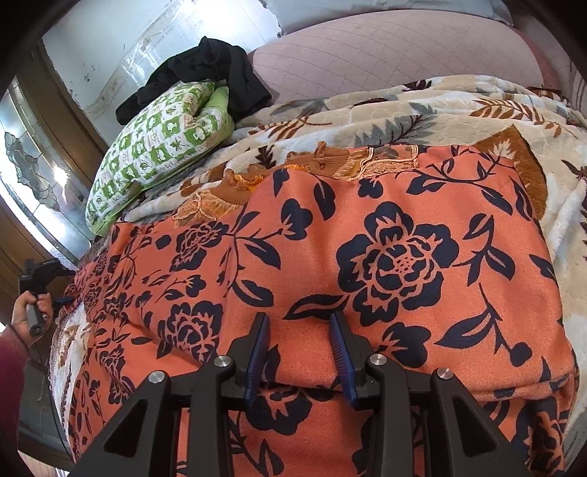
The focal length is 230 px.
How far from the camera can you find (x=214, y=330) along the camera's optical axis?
13.6cm

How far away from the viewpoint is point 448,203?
0.122 m

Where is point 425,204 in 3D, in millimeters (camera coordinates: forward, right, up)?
(131, 85, 35)

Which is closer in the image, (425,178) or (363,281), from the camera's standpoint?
(363,281)

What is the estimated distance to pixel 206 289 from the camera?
0.162 meters

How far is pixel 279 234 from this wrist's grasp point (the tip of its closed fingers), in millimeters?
52

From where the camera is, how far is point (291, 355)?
0.099 meters

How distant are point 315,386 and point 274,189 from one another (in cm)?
12.4

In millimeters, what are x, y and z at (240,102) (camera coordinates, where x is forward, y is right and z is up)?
(362, -115, 311)

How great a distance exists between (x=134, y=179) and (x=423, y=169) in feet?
1.720

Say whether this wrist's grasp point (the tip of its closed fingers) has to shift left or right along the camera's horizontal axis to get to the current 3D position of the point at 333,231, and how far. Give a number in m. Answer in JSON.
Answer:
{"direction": "right", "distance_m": 0.021}

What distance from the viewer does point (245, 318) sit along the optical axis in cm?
11.3

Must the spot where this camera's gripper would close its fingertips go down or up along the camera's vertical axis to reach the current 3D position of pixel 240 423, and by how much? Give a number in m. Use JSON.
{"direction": "down", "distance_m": 0.048}

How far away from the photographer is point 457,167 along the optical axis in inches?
5.05

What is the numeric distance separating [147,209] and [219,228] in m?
0.251

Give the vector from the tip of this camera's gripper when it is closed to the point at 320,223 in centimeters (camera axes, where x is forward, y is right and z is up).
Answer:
(0.8, 1.3, 5.7)

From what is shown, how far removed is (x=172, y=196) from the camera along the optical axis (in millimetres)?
310

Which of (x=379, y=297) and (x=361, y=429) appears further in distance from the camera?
(x=379, y=297)

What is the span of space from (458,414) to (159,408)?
9.5 cm

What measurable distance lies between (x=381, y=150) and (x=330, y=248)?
128mm

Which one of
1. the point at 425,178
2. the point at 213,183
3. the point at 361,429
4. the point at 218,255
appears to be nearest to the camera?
the point at 361,429

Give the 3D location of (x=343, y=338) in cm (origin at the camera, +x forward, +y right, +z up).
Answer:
(8.8, 1.9, -3.4)

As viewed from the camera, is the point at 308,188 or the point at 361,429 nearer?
the point at 361,429

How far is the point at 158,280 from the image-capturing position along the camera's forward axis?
192 millimetres

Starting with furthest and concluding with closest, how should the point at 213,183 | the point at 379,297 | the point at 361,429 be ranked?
the point at 213,183, the point at 379,297, the point at 361,429

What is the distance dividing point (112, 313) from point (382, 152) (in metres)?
0.345

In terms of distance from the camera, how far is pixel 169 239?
0.227 meters
